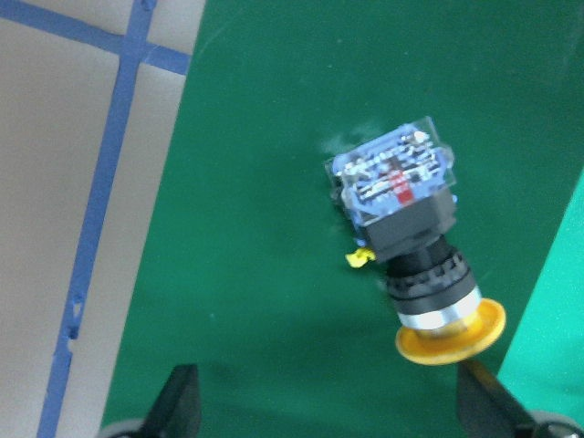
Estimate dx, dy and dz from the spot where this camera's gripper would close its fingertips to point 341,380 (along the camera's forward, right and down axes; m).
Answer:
(0.010, 0.007, 0.007)

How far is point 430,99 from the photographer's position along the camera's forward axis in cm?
15.1

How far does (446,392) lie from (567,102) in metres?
0.12

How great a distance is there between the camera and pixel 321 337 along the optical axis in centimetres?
16.5

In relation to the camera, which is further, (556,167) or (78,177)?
(78,177)

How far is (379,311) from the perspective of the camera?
0.16 metres

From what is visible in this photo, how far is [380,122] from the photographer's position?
151mm

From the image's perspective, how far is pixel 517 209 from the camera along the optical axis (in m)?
0.16

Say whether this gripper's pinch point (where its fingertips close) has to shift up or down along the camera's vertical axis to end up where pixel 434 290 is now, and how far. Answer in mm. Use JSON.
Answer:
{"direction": "up", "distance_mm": 34}

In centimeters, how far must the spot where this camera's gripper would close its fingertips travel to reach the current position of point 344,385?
1.6

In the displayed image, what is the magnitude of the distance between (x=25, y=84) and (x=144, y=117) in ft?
0.19

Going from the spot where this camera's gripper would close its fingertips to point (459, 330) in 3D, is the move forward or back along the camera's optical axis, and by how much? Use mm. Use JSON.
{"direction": "back", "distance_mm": 21}

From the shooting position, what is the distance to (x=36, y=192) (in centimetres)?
21.7

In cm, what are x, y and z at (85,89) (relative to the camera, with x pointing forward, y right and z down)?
(20.9, -10.3, -6.4)

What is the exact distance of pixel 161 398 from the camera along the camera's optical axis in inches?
4.81

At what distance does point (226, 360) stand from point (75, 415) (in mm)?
138

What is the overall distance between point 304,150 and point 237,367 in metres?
0.09

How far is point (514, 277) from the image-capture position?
0.17 metres

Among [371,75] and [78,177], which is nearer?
[371,75]

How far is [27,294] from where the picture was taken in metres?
0.23

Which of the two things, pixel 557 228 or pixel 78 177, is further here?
pixel 78 177

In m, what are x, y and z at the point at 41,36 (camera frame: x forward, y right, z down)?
(0.203, -0.121, -0.088)

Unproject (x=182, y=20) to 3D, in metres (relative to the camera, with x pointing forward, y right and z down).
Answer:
(0.205, -0.054, -0.096)

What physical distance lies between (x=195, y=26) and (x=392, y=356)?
0.576 ft

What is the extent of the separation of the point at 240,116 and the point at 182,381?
3.51 inches
